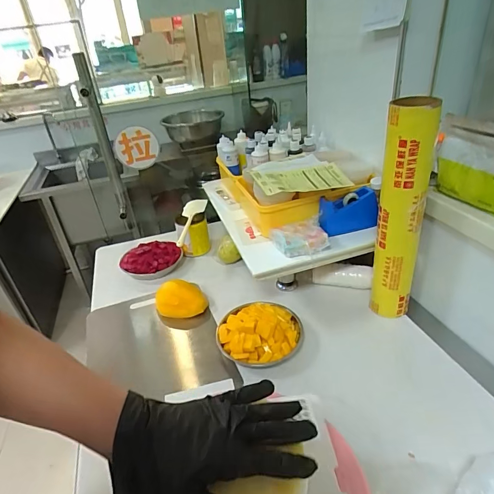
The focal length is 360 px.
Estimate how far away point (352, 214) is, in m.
0.823
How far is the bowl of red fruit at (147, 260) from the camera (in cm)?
108.7
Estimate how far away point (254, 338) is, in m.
0.753
